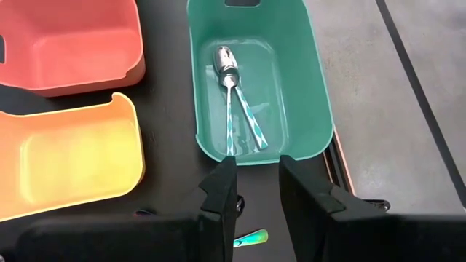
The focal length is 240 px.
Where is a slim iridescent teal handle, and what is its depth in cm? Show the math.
Position in the image: (261, 141)
Edges: (235, 88), (264, 148)
Span in pixels = sqrt((264 - 235)**2 + (148 - 88)**2) = 67 px
True span ~ 12.2 cm
Distance from the camera = focal length * true span / span in pixels = 240 * 12.2 / 67 = 43.7 cm
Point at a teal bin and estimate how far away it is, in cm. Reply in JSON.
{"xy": [264, 31], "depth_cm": 45.8}
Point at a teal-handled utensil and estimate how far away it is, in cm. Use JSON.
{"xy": [258, 237], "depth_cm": 38.2}
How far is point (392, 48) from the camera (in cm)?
157.3
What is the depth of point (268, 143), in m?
0.424
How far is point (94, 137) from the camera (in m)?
0.387
